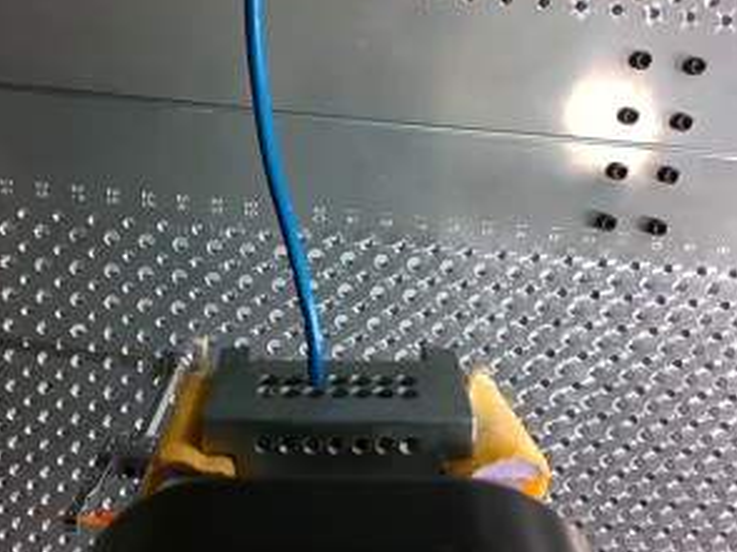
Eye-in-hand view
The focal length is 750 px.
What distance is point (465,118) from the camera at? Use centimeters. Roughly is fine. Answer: About 43 centimeters
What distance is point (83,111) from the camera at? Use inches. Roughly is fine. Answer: About 16 inches
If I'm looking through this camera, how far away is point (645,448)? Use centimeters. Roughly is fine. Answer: About 50 centimeters
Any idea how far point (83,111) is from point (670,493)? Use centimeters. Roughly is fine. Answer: About 44 centimeters
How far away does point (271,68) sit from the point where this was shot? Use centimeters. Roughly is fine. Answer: About 41 centimeters
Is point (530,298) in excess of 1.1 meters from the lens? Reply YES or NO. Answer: NO
